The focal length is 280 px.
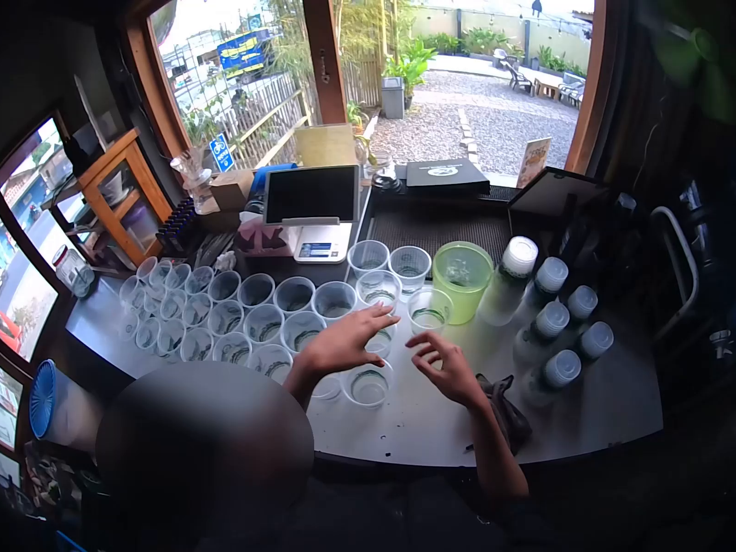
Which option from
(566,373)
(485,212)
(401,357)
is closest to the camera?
(566,373)

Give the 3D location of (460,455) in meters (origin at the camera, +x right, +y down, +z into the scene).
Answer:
(0.170, 0.338, 0.434)

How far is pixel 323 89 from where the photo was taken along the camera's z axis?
664mm

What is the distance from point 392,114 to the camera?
3820 millimetres

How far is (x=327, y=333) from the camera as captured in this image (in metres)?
0.341

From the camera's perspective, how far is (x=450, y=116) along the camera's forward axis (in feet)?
12.425

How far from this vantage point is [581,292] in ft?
1.483

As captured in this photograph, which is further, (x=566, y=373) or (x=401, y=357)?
(x=401, y=357)

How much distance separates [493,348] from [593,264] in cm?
33.8

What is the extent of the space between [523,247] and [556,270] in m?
0.098

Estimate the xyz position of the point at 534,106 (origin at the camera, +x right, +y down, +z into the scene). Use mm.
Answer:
(3367, -3411, 4234)

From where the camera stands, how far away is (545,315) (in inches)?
17.43

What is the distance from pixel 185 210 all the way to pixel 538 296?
108.3 centimetres

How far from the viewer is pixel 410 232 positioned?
2.580 ft

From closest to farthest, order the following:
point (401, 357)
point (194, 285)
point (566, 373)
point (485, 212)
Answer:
point (566, 373) → point (401, 357) → point (194, 285) → point (485, 212)

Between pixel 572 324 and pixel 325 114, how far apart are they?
0.858 m

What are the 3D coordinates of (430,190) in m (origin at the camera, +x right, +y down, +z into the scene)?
(0.190, -0.259, 0.817)

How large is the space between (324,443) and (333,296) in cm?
30.0

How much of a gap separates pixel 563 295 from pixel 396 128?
3700 mm

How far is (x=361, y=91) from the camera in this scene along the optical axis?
11.867 feet

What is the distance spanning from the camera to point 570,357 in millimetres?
383

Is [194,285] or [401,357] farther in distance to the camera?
[194,285]
